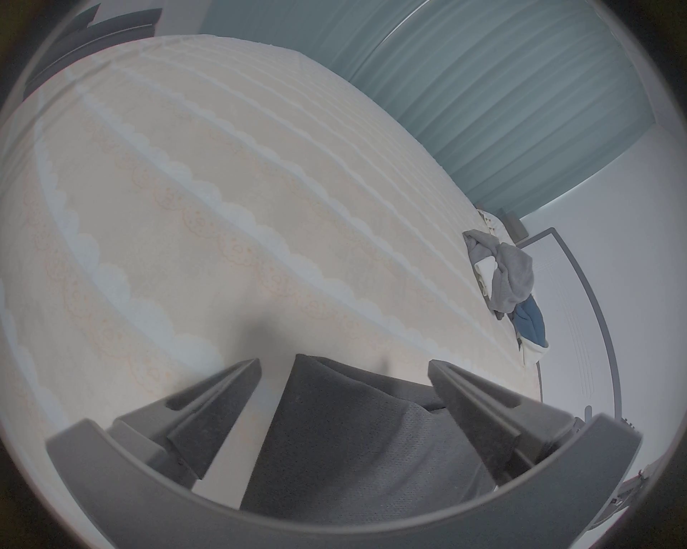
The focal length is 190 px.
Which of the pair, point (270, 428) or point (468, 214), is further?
point (468, 214)

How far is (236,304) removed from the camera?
0.09m

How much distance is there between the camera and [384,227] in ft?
0.65

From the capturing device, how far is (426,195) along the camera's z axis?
1.214ft

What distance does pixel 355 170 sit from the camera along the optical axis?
22.0 centimetres

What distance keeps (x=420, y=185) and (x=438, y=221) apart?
0.346 ft

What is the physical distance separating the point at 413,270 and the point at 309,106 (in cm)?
31.3

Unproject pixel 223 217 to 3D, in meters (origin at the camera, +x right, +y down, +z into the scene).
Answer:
(-0.074, -0.036, 0.101)

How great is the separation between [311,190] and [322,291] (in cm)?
9.4

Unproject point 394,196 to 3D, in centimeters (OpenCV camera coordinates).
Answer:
(7.5, -11.4, 25.4)

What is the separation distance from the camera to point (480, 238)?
0.41 meters

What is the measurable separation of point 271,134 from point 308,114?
0.411 feet

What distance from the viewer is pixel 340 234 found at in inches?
6.05

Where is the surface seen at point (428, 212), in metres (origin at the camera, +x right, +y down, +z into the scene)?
(0.165, -0.120, 0.325)

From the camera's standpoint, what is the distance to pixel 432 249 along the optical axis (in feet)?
0.83

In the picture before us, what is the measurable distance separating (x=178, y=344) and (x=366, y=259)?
0.469 ft

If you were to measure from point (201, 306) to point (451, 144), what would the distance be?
154.7cm

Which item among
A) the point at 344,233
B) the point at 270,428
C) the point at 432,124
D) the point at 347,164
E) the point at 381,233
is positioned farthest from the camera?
the point at 432,124

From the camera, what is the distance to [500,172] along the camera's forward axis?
100.5 centimetres

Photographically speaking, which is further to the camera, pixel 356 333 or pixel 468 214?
pixel 468 214

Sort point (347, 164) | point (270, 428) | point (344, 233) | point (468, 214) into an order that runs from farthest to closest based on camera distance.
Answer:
point (468, 214), point (347, 164), point (344, 233), point (270, 428)

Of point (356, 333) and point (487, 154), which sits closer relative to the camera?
point (356, 333)

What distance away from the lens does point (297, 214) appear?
136 millimetres
